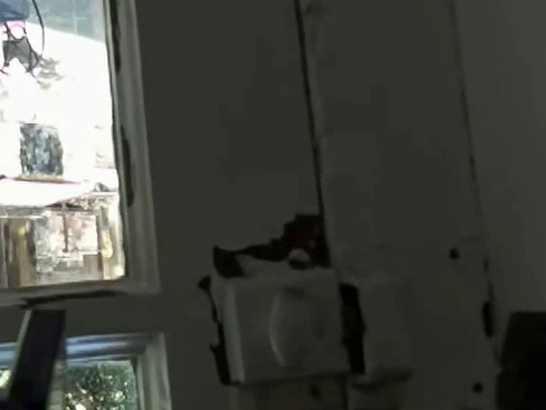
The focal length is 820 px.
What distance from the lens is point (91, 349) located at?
0.224 meters

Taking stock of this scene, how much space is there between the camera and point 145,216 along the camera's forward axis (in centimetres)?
23.0

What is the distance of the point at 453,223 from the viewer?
0.252 m

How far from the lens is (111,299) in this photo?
0.722 feet

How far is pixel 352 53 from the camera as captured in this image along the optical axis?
0.820 feet

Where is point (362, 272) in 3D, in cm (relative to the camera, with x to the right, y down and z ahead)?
(2.4, 1.9, 23.8)

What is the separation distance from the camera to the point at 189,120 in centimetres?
23.2

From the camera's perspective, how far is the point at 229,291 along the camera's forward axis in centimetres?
22.0

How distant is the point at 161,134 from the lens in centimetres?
23.0

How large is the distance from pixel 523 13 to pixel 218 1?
0.081 m

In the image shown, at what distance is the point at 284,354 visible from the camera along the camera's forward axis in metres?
0.213

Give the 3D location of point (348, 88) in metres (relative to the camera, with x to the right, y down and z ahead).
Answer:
(0.021, -0.034, 0.248)

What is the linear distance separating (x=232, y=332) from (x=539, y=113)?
0.320 feet

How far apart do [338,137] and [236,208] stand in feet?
0.122

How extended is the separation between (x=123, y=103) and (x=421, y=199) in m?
0.091

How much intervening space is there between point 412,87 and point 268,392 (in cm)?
10.0

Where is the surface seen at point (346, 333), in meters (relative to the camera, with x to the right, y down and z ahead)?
(0.019, 0.034, 0.223)
